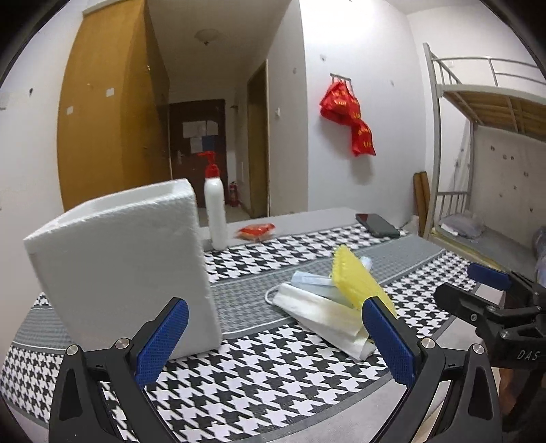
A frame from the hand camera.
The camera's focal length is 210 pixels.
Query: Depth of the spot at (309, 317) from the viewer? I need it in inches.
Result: 8.7 in
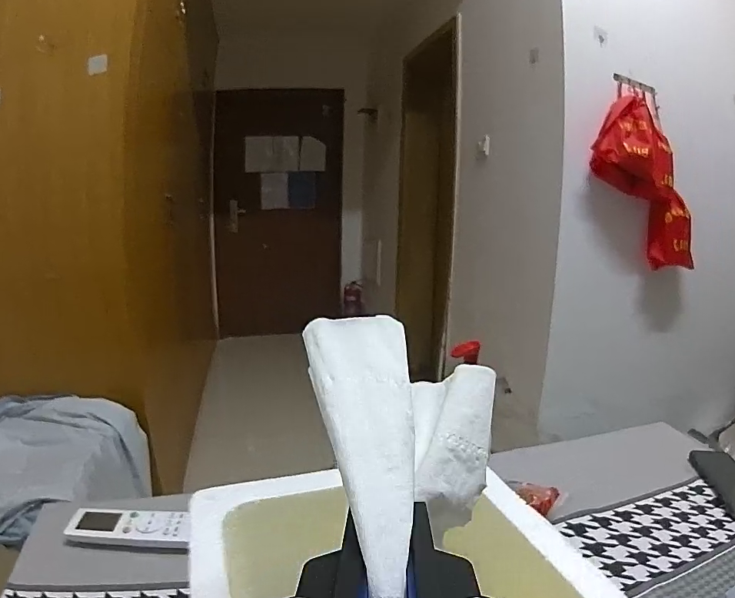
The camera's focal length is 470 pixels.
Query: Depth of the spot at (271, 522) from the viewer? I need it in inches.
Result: 9.2 in
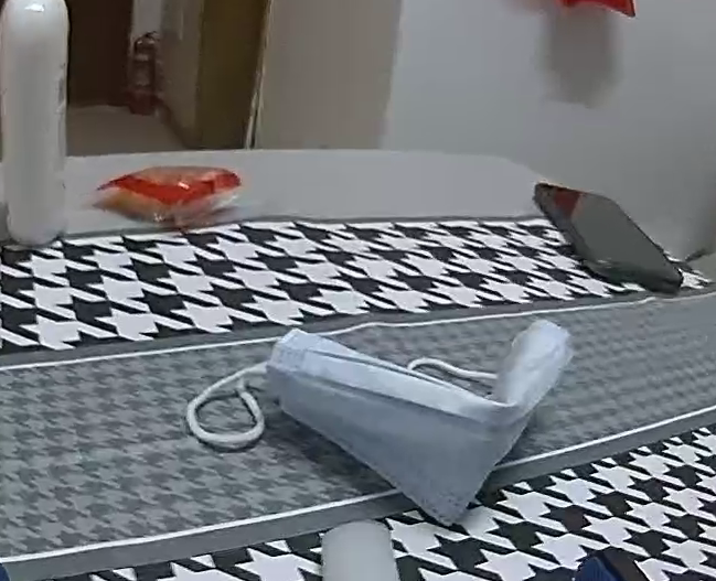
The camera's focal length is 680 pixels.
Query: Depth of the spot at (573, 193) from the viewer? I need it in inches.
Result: 22.4 in
